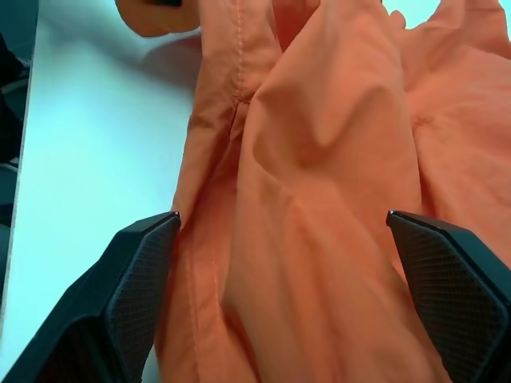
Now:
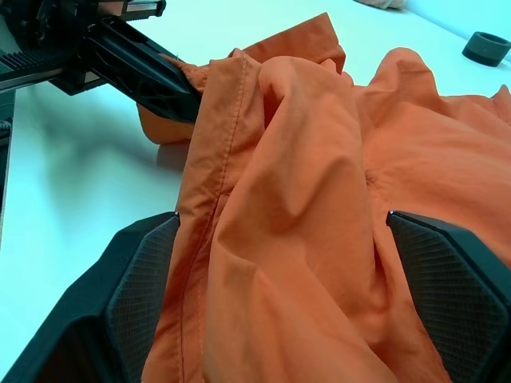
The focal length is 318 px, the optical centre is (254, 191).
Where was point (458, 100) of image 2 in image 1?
out of view
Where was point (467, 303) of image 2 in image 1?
on the gripper
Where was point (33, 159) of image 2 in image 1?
[66, 71]
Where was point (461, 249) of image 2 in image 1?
on the gripper
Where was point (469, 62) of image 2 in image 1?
out of view
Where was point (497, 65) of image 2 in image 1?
out of view
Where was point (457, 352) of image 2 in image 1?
on the gripper
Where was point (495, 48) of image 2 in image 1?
out of view
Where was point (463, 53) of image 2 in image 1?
out of view
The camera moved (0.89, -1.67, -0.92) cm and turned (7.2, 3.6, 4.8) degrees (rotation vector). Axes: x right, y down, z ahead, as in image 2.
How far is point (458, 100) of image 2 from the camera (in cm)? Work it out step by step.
In image 1: out of view, so can't triangulate
Depth ≈ 30.1 cm
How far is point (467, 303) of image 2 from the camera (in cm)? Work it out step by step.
In image 1: it moves with the camera, so can't triangulate
Depth ≈ 6.6 cm
